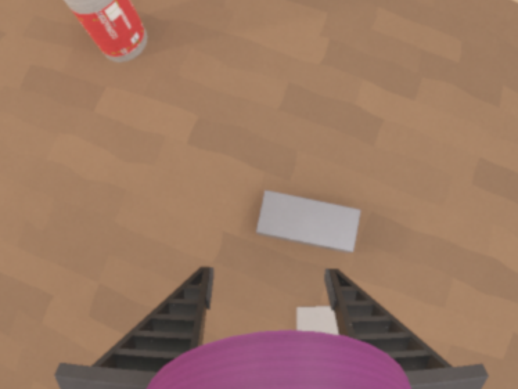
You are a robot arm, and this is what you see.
### Is the block at (308, 222) still farther away than 14 inches along the line the tool tip is pointing?
A) No
B) Yes
A

### Point (506, 108) within 20 inches of the fingers' ends?
A) No
B) Yes
B

### Up or down in the image to point at point (72, 303)?
A) down
B) up
A

### Based on this wrist cam shot, is the block at (308, 222) left of where the TCP is now?
A) No
B) Yes
A

### In the camera on the hand, point (54, 328) is how much up or down from the gripper center line?
A) 8.8 inches down
B) 8.8 inches up
A

### How far forward must the end effector still travel before its fingertips draw even with point (72, 303)?
A) 1.7 inches
B) 7.9 inches
C) 3.7 inches
B

### Can you see if point (54, 328) is left of the fingertips?
A) Yes
B) No
A

